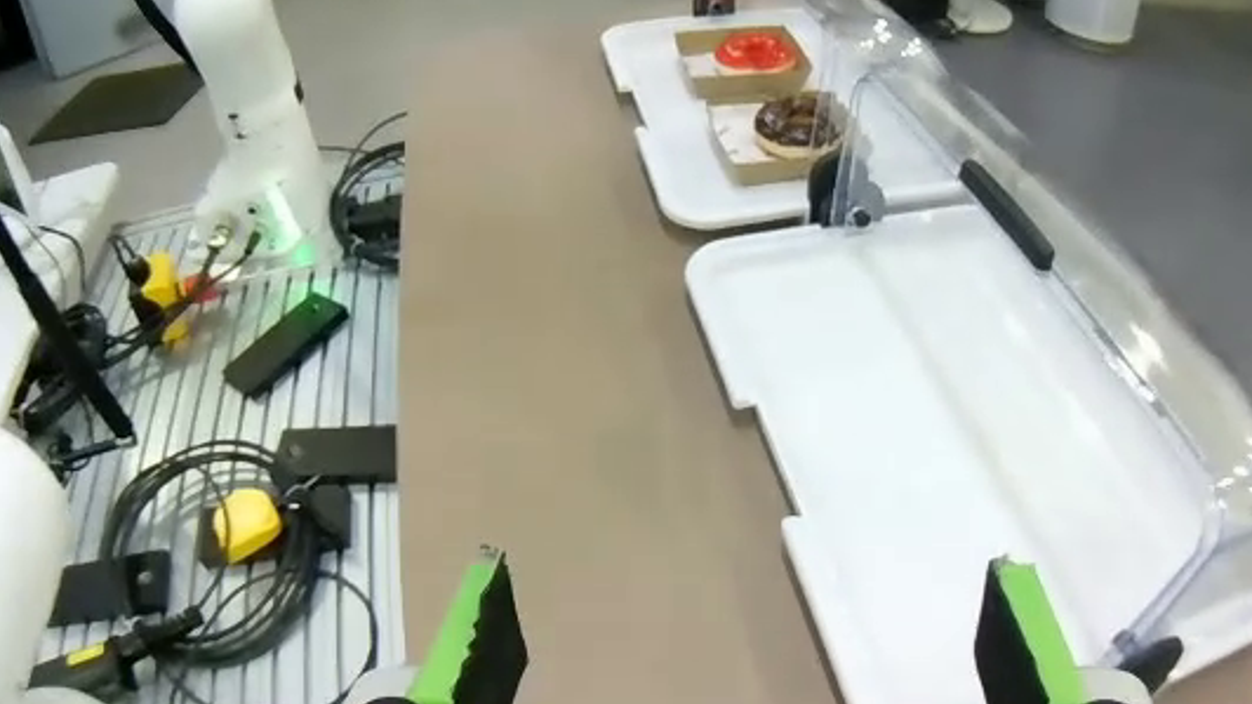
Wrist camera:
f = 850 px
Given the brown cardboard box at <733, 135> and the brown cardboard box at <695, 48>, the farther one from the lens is the brown cardboard box at <695, 48>.
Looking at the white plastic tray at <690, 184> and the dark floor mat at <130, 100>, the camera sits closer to the white plastic tray.
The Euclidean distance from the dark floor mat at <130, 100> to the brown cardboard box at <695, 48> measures 141 inches.
